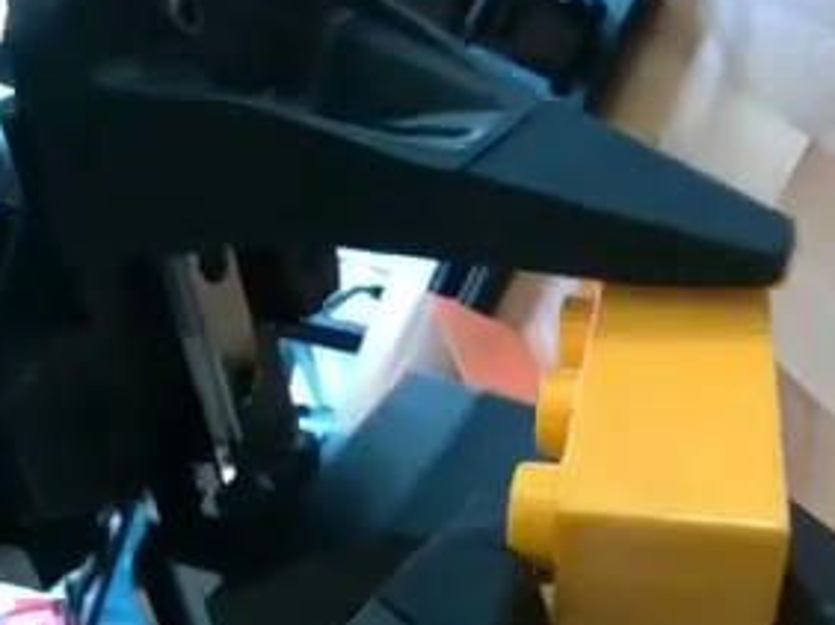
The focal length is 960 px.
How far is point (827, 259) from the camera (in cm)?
43.4
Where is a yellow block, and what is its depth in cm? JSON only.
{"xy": [649, 516], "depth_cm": 8.1}
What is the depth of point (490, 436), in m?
0.158
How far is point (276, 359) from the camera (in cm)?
16.0
